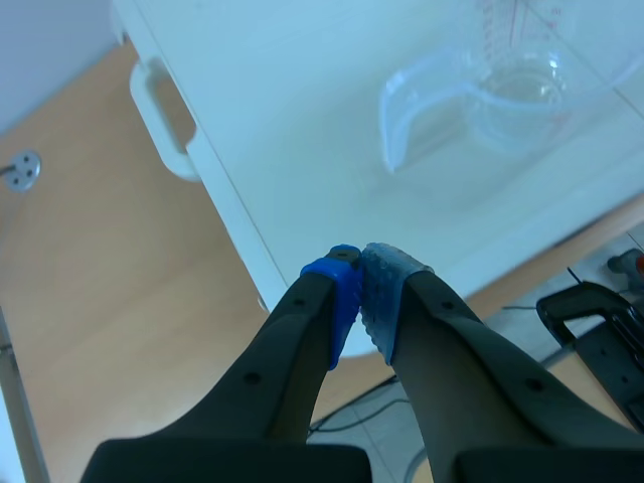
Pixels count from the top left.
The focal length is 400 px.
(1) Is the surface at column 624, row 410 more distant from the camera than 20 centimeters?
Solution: yes
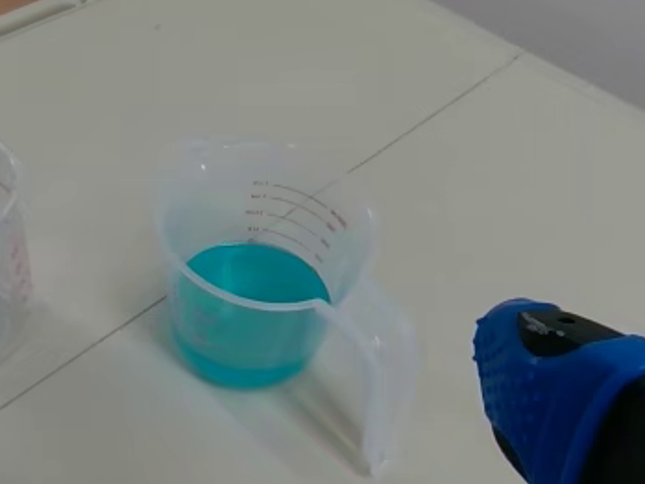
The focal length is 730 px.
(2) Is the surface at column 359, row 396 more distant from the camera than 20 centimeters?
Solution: yes
